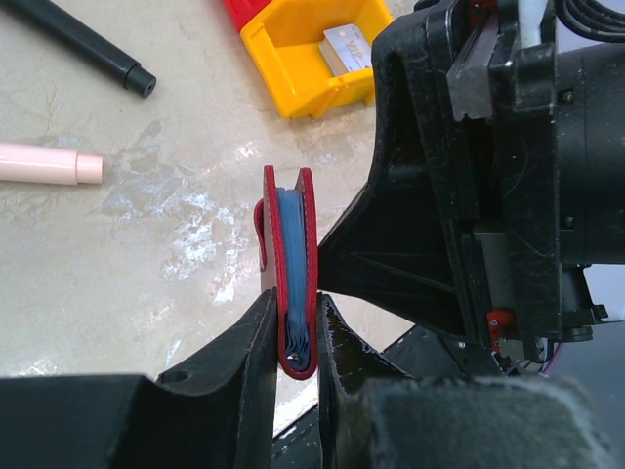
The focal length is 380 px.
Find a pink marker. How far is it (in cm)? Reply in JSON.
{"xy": [24, 163], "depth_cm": 31.7}
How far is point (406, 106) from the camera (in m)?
0.091
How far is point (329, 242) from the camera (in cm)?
14.5
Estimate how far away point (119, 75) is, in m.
0.378
